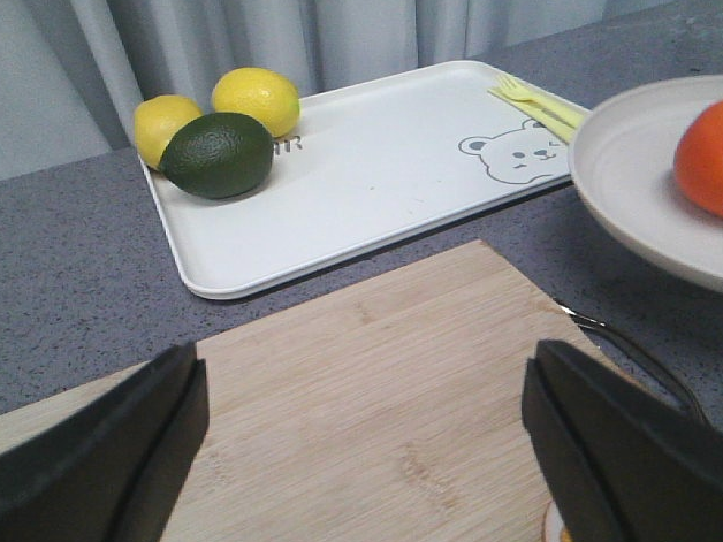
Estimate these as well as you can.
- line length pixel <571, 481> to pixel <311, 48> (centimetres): 60
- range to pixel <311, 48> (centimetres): 61
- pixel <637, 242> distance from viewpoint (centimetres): 27
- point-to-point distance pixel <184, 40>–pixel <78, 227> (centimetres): 22
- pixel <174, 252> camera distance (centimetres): 38
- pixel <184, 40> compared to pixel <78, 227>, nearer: pixel <78, 227>
